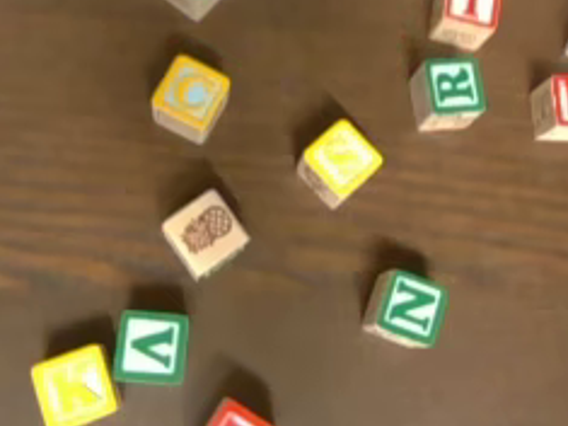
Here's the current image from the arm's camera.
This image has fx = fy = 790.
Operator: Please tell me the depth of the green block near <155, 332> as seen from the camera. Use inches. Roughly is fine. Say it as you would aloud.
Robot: Fourteen inches.
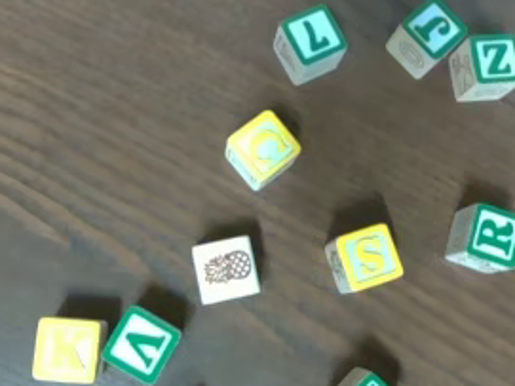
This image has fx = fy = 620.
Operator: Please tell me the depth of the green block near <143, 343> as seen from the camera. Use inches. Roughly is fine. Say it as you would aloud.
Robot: Twelve inches.
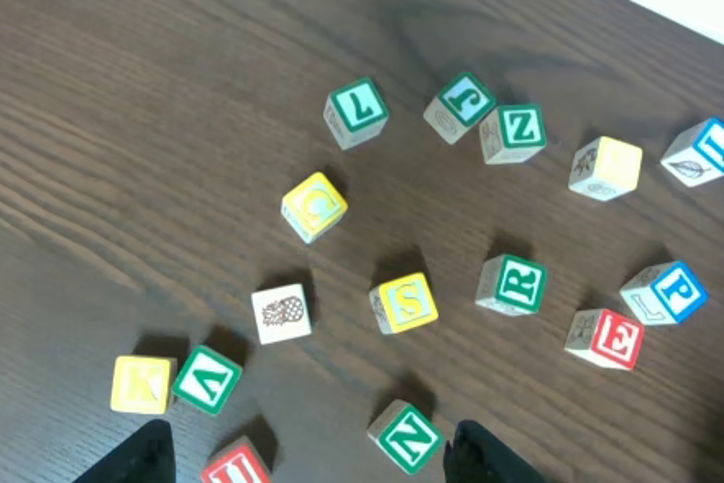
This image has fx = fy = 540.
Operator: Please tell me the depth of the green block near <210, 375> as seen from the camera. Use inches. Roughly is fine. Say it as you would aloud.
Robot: Twelve inches.
